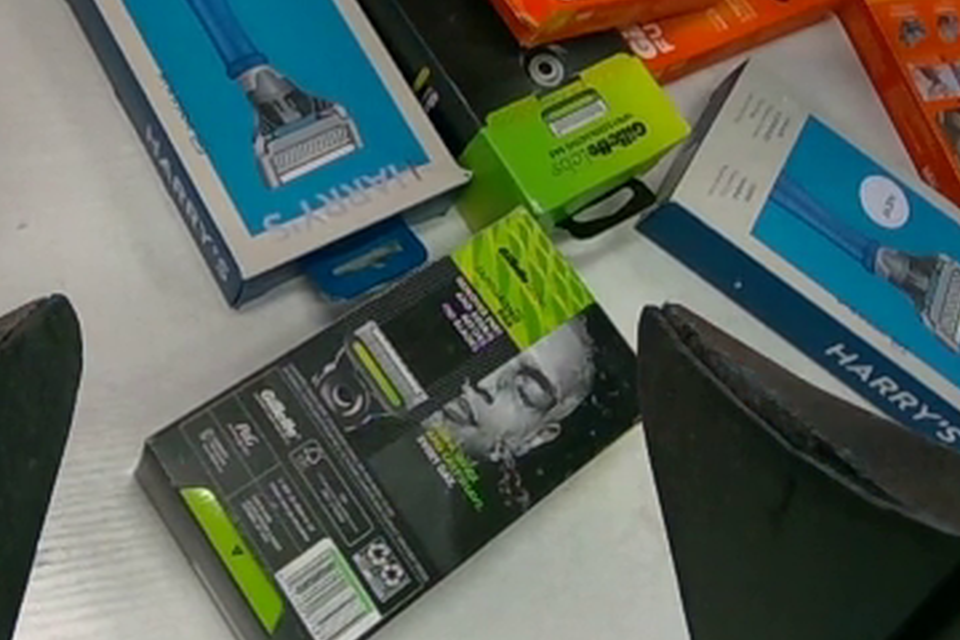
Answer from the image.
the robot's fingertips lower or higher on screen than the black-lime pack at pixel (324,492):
higher
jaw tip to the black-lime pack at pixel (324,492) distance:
9 inches
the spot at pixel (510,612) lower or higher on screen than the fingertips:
lower
